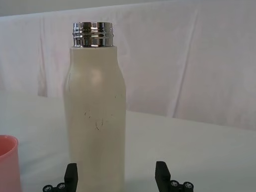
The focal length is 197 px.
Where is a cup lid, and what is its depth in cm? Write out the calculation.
Pixel: (92, 35)
Edges: (73, 34), (112, 34)
Span in the image = 112 − 73 = 39 px
Real span ≈ 3.4 cm
Distance from the camera = focal length × real span ÷ span in the image = 197 × 3.4 ÷ 39 = 17.2 cm
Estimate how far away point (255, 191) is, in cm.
27.6
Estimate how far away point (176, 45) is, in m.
0.53
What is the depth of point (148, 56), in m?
0.58
